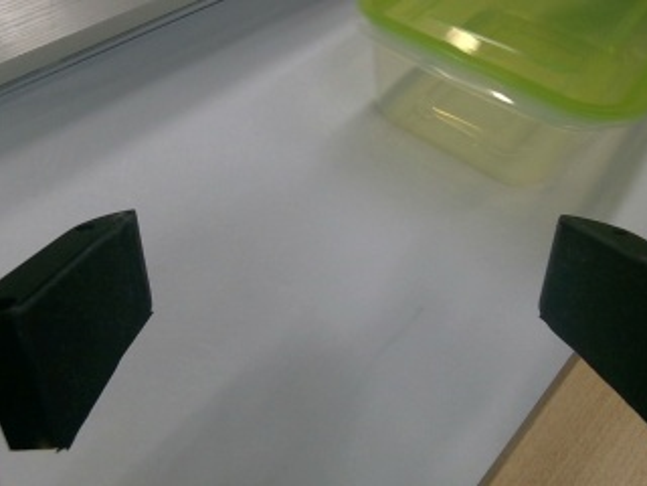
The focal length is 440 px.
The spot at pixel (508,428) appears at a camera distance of 13.2 cm.
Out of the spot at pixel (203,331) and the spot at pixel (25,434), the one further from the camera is the spot at pixel (203,331).
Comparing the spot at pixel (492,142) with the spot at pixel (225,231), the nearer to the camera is the spot at pixel (225,231).
